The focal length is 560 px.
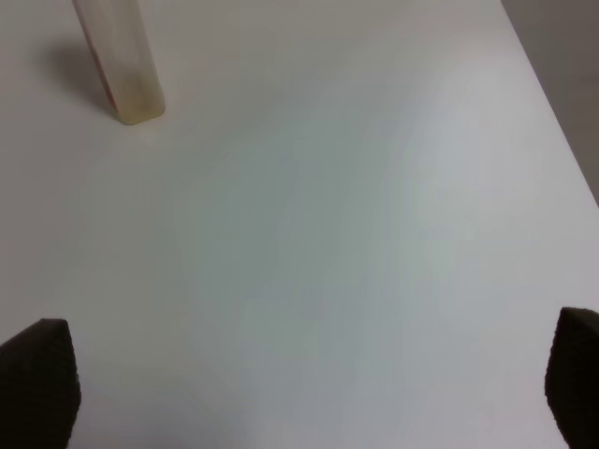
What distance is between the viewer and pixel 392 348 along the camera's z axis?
15.23 inches

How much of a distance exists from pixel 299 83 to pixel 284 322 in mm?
255

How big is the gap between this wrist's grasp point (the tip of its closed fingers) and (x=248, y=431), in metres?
0.252

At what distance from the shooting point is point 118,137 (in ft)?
1.621

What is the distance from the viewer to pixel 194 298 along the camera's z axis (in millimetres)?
403

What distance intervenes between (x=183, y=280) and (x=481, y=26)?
427mm

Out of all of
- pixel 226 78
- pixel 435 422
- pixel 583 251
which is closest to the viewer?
pixel 435 422

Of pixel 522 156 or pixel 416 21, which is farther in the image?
pixel 416 21

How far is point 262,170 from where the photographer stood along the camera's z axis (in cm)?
47.8

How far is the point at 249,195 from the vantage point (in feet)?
1.512

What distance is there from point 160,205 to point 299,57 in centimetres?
22.3

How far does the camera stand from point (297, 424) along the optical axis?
1.163 ft

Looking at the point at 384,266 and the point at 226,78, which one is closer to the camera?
the point at 384,266

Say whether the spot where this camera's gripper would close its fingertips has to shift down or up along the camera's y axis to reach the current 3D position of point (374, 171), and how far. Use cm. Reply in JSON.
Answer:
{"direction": "up", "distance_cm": 7.9}

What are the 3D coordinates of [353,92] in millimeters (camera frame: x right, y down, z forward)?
(53, -130, 541)

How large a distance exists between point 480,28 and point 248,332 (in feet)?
1.400

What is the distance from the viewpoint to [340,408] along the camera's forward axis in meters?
0.361

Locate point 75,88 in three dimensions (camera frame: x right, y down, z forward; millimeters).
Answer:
(-207, -130, 531)

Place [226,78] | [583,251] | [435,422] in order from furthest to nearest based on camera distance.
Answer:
1. [226,78]
2. [583,251]
3. [435,422]

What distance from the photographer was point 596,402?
4.13 inches

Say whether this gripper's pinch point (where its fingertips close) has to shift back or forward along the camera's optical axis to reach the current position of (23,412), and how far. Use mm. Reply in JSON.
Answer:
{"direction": "back", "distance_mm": 21}

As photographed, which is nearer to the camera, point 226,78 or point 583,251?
point 583,251

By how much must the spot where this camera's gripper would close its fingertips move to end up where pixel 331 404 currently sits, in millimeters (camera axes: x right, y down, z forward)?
(17, 82, 243)

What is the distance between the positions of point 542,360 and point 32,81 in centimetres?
49.5

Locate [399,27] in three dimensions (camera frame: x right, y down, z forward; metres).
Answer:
(0.108, -0.214, 0.606)

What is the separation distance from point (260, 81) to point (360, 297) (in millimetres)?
249

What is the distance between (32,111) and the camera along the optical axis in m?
0.510
